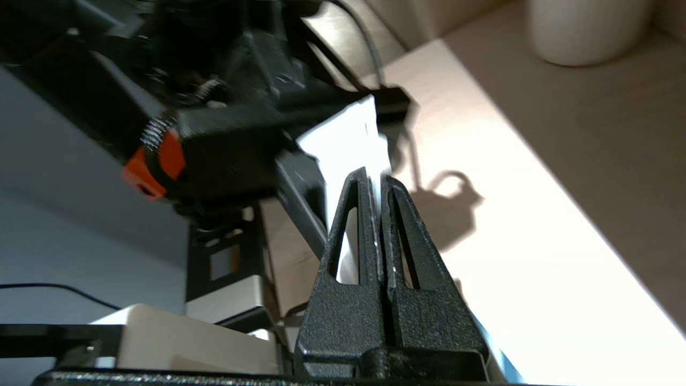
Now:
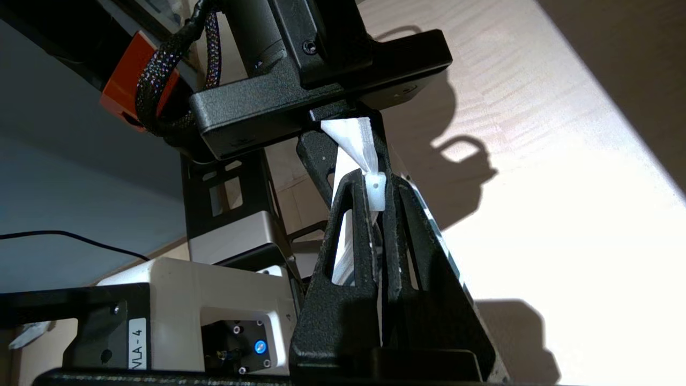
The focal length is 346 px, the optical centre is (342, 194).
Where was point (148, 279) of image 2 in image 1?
[125, 321]
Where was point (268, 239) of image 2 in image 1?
[258, 302]
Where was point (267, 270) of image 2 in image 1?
[254, 333]
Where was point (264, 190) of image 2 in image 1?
[259, 255]
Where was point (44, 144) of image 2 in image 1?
[75, 219]
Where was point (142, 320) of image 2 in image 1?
[111, 359]
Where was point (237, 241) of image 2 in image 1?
[229, 305]
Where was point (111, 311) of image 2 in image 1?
[85, 349]
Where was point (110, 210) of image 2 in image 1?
[126, 284]
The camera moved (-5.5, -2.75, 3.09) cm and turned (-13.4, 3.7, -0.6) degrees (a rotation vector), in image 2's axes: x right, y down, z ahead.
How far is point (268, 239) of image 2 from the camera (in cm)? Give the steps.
In image 1: (258, 302)
Lens distortion: small
With the camera's turn undone = (258, 302) rotated by (13.4, -3.7, 0.6) degrees = (237, 218)
Shift in x = 237 - 268 = -31 px
Pixels from centre = 237 - 342 = -105 px
Depth = (focal length × move right - pixels from centre × move ahead) / shift = (346 × (-5.5) - (-105) × 3.09) / (-31) = (-1903 - (-324.45)) / (-31) = -1578.55 / (-31) = 50.9 cm
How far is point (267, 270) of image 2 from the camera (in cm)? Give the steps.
In image 1: (254, 333)
Lens distortion: small
With the camera's turn undone = (254, 333) rotated by (13.4, -3.7, 0.6) degrees = (235, 246)
Shift in x = 235 - 267 = -32 px
Pixels from centre = 235 - 342 = -107 px
Depth = (focal length × move right - pixels from centre × move ahead) / shift = (346 × (-5.5) - (-107) × 3.09) / (-32) = (-1903 - (-330.63)) / (-32) = -1572.37 / (-32) = 49.1 cm
